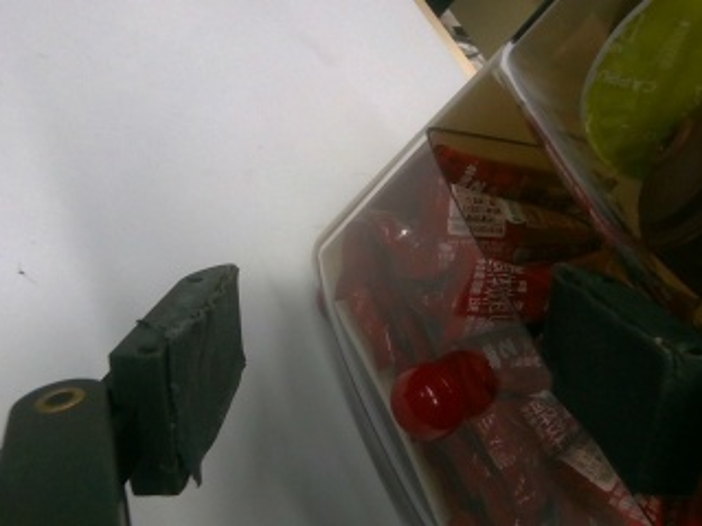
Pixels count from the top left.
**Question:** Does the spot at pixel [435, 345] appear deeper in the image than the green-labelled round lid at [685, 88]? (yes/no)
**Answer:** yes

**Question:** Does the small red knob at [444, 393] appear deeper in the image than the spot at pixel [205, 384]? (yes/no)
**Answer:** yes

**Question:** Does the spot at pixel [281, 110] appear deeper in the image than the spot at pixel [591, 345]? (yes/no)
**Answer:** yes

